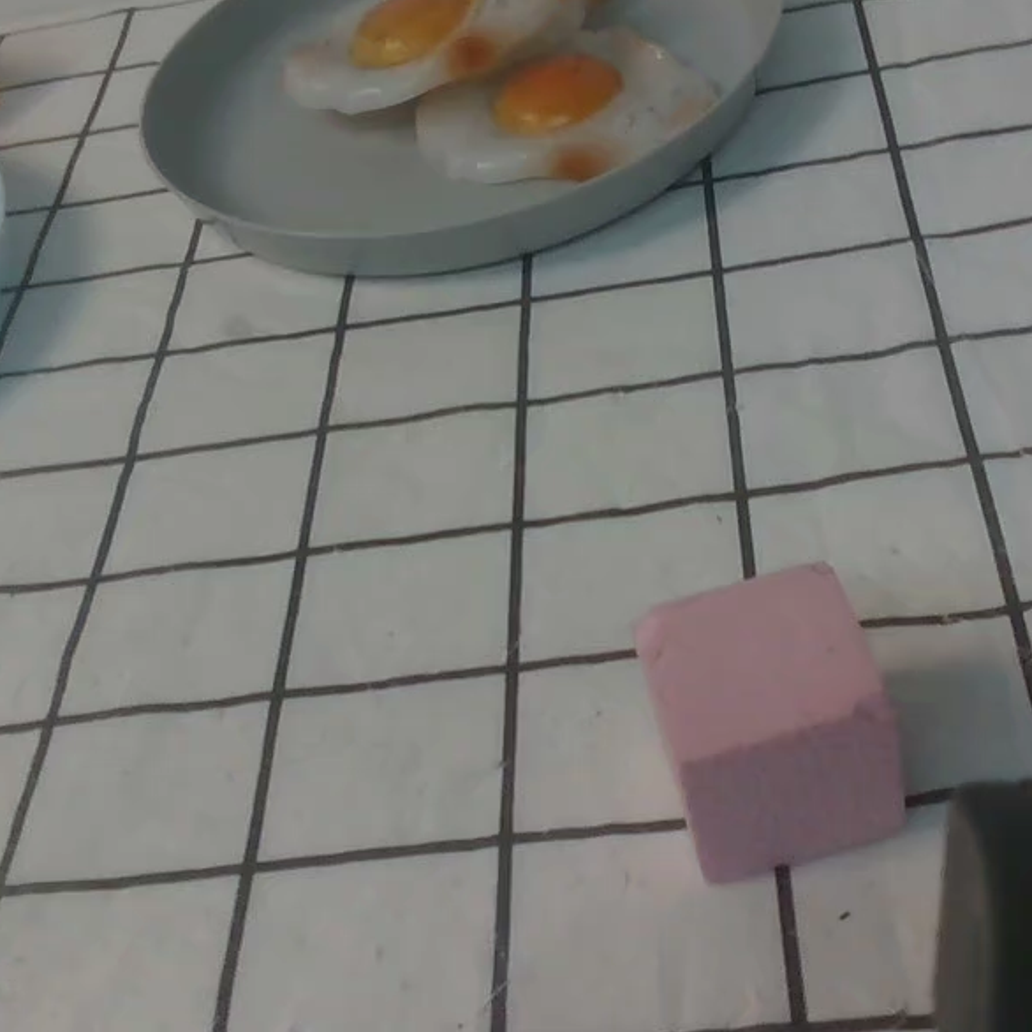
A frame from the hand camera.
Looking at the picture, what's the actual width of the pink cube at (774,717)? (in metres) 0.034
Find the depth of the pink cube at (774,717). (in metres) 0.247
